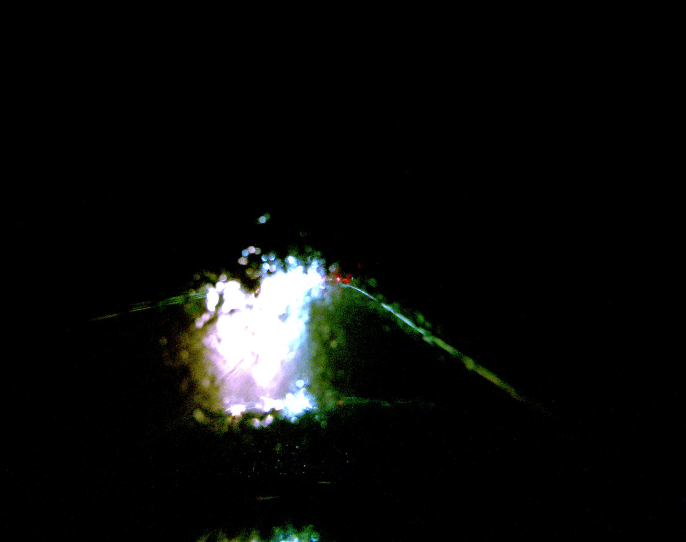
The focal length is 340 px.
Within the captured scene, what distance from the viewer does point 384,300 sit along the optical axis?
51.1 ft

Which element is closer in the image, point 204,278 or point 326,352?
point 326,352

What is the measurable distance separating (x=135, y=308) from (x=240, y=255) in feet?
107

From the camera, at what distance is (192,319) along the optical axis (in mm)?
11812

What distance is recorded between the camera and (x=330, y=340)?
294 inches

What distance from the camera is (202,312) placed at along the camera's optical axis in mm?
13750

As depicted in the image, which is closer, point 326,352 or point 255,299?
point 326,352

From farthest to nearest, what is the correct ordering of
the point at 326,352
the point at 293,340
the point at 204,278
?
1. the point at 204,278
2. the point at 293,340
3. the point at 326,352

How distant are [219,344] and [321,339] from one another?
2.31m

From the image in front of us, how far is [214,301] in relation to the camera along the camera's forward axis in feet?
56.8

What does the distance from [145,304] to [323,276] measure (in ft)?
51.3

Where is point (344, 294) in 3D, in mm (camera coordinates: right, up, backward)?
(131, -1757, -25193)

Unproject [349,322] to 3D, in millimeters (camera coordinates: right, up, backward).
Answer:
(198, -1545, -10152)

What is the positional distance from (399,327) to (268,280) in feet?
22.9

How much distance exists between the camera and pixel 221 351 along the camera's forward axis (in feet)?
21.8

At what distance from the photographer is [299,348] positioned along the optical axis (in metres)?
6.72

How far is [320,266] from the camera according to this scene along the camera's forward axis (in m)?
25.1

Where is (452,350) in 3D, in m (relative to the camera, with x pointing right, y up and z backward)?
(2.07, -1.49, -6.43)

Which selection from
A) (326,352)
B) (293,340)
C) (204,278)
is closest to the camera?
(326,352)

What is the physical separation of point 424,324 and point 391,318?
2.28 m

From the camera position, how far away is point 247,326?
14036 millimetres

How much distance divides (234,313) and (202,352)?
23.8ft
